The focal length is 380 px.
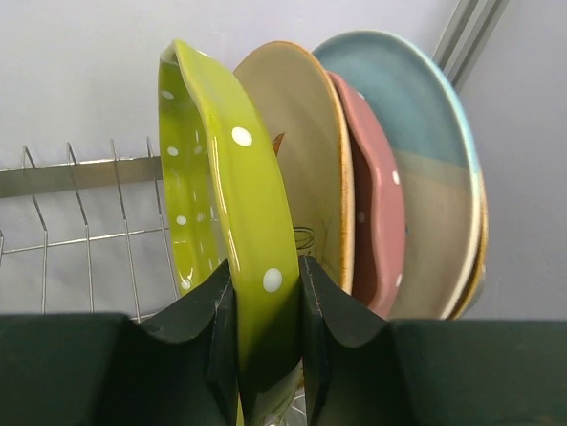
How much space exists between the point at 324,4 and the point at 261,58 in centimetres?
13.9

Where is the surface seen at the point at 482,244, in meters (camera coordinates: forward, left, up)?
(0.171, -0.091, -0.014)

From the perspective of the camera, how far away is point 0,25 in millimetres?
228

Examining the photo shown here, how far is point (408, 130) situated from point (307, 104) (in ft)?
0.182

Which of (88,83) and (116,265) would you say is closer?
(88,83)

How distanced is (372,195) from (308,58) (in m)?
0.072

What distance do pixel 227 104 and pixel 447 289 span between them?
136 mm

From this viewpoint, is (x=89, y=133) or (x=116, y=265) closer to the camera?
(x=89, y=133)

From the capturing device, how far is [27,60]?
246 millimetres

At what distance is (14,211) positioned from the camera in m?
0.322

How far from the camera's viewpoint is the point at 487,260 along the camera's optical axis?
0.426 meters

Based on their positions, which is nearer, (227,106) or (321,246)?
(227,106)

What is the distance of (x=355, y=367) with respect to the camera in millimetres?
48

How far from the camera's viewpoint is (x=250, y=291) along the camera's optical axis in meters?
0.096

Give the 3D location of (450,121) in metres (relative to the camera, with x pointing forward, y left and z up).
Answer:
(0.170, -0.076, 0.042)

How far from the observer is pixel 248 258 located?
0.094 meters

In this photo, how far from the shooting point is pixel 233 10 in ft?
0.927
